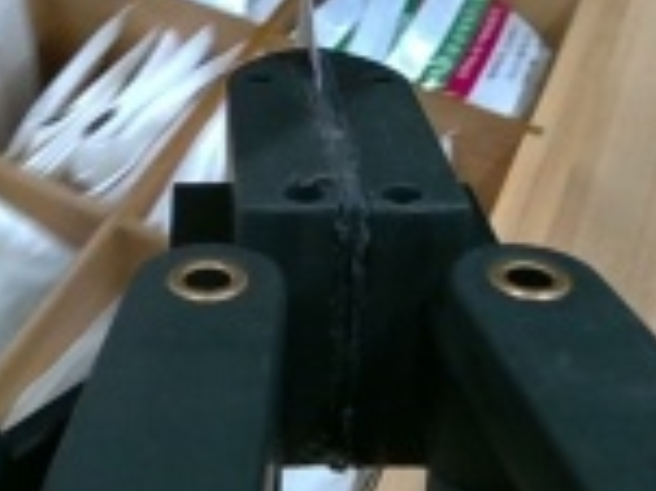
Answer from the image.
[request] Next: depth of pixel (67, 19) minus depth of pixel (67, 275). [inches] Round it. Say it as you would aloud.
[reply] three inches
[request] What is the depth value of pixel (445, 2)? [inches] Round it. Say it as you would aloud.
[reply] ten inches
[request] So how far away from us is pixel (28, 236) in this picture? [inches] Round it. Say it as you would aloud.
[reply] seven inches
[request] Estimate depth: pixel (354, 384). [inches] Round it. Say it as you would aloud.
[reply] four inches
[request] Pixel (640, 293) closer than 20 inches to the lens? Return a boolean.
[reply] true
